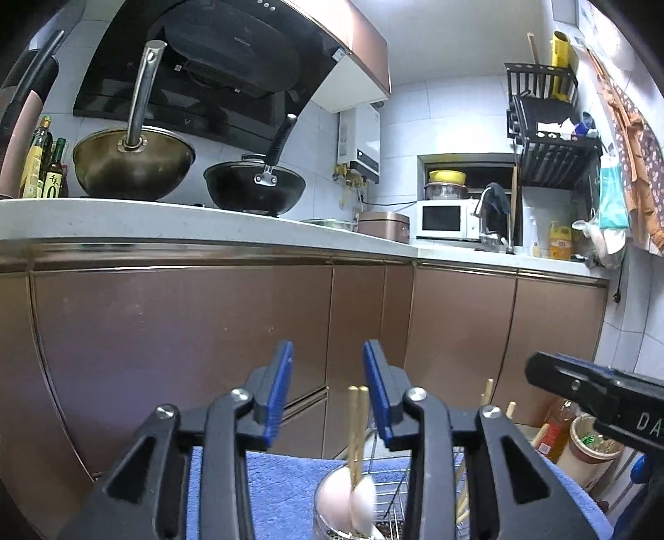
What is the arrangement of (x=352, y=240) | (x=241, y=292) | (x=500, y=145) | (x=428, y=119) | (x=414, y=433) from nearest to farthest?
(x=414, y=433)
(x=241, y=292)
(x=352, y=240)
(x=500, y=145)
(x=428, y=119)

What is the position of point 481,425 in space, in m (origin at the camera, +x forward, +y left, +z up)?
(0.062, -0.049, -0.047)

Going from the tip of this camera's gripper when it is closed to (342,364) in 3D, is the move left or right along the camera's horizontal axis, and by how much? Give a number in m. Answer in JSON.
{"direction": "right", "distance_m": 0.039}

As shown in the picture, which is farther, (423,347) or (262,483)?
(423,347)

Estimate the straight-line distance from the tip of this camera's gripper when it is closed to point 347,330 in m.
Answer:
0.54

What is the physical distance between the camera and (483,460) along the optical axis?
5.1cm

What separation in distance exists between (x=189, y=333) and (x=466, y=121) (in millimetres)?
1877

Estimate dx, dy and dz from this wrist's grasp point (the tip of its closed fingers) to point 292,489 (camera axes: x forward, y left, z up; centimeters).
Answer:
(10.7, 4.4, -22.6)

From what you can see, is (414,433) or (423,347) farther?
(423,347)

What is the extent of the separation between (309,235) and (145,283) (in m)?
0.31

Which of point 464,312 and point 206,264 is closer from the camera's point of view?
point 206,264

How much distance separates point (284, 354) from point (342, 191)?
5.048ft

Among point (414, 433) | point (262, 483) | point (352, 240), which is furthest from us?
point (352, 240)

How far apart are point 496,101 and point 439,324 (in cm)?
155.6

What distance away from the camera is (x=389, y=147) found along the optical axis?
64.21 inches

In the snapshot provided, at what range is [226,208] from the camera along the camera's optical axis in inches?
27.06

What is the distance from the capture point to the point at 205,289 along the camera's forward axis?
336mm

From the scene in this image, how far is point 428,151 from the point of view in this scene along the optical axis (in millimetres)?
1475

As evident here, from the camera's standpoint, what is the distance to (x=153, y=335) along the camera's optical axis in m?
0.27

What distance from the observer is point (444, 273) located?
98.4 cm

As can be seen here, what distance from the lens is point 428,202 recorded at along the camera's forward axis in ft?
4.92

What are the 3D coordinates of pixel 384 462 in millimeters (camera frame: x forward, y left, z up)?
(292, -80, -263)

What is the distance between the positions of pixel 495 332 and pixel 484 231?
67.1cm

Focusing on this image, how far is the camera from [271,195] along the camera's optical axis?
670 mm

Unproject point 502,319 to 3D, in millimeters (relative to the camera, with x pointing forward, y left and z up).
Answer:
(828, -687, -154)

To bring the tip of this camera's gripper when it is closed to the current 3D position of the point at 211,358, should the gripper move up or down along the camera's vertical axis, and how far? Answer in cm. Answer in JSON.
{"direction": "down", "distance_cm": 8.6}

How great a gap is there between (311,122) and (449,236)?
3.476 feet
